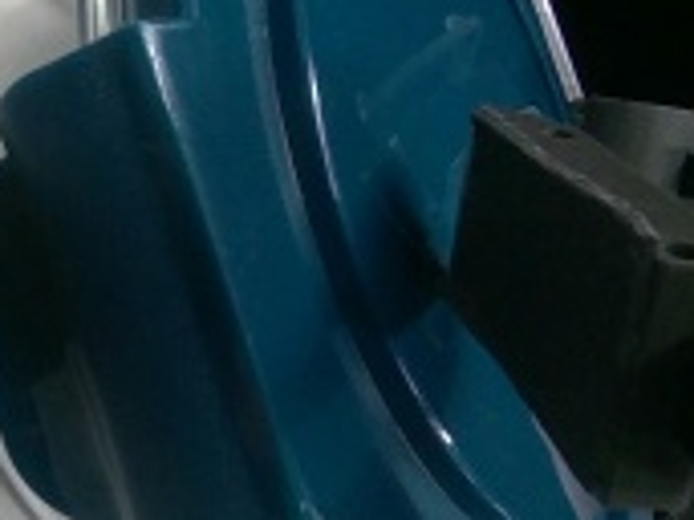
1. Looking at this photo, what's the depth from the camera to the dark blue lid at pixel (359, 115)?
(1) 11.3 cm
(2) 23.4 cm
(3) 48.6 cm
1
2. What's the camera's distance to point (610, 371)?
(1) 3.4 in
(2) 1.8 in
1
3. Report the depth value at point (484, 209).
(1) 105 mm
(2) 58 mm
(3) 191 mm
1
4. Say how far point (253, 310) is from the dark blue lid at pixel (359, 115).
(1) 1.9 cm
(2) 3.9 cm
2
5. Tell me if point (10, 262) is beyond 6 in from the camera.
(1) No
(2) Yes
1
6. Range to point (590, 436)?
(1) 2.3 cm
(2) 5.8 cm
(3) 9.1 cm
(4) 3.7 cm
3
